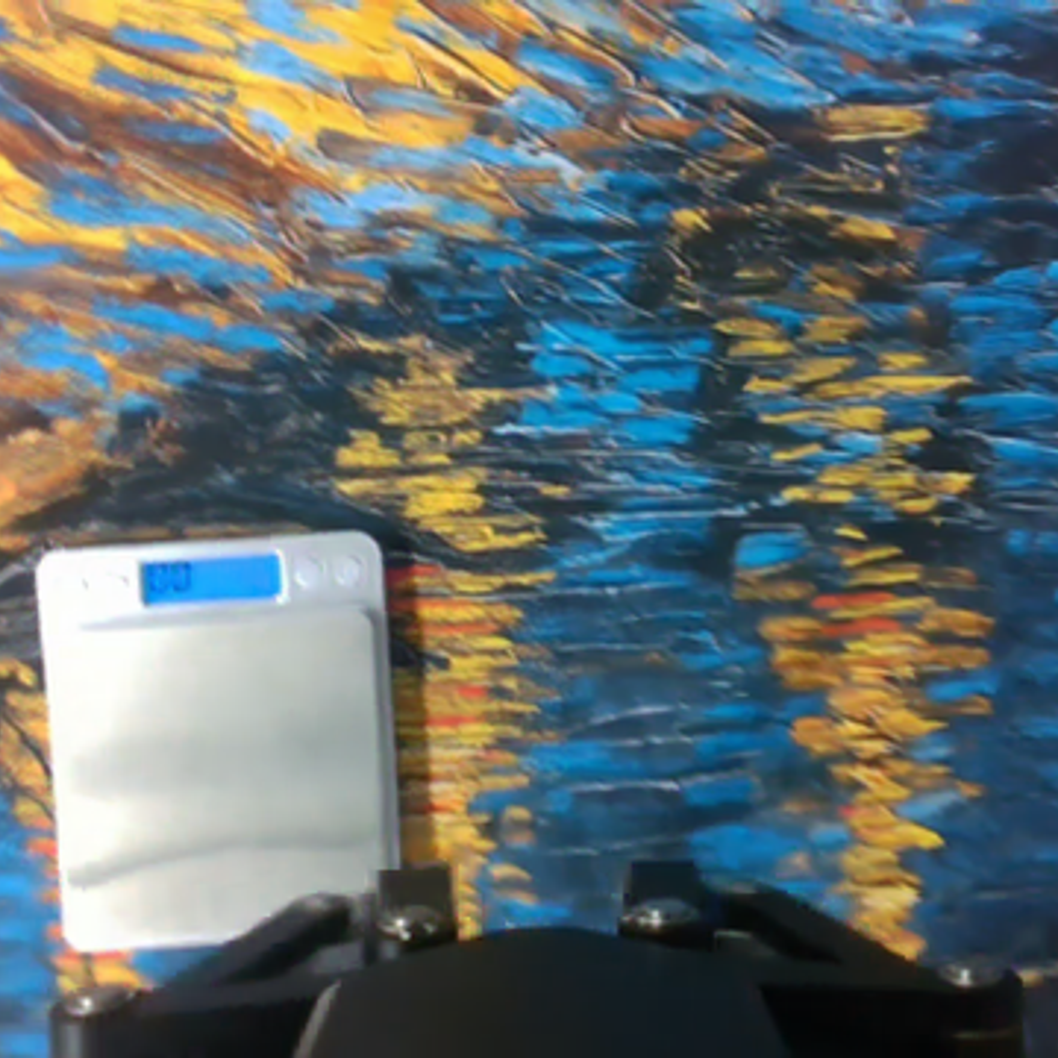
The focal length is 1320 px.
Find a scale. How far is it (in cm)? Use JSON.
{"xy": [216, 650], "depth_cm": 41.0}
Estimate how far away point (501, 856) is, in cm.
42.7
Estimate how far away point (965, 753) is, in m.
0.427
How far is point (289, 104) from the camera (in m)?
0.412
